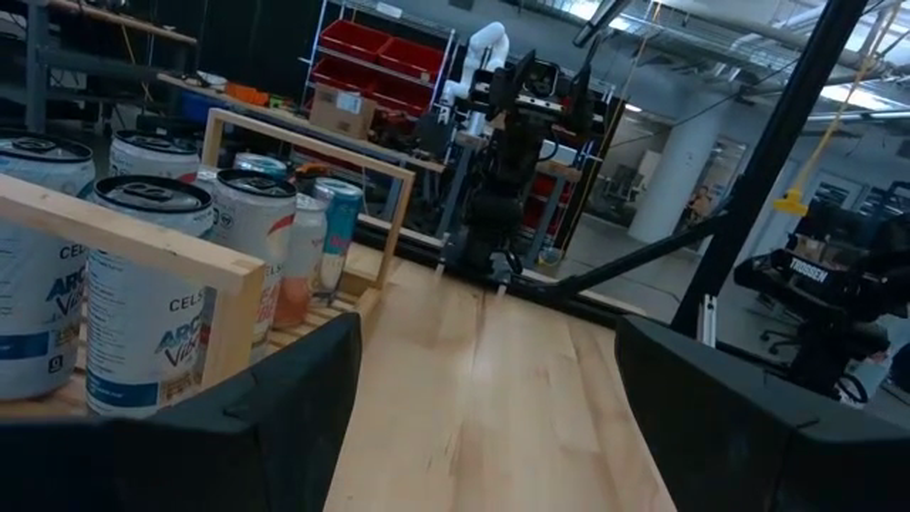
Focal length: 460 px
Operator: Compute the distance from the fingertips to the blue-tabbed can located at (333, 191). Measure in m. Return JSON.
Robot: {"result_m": 0.401}
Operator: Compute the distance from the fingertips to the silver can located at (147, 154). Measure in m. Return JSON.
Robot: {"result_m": 0.323}
